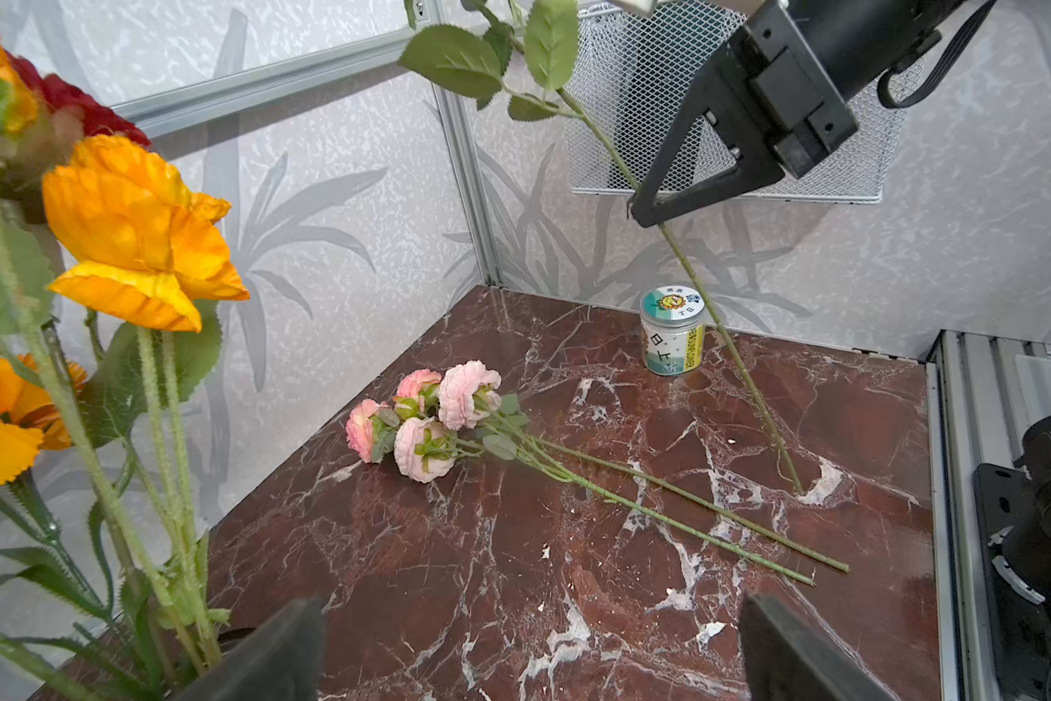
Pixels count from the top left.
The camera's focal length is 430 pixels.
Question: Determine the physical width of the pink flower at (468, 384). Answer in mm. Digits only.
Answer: 67

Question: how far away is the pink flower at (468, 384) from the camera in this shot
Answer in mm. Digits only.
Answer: 477

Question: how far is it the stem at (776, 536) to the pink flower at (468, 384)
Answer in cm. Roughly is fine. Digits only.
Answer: 34

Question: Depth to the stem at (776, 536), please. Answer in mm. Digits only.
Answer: 405

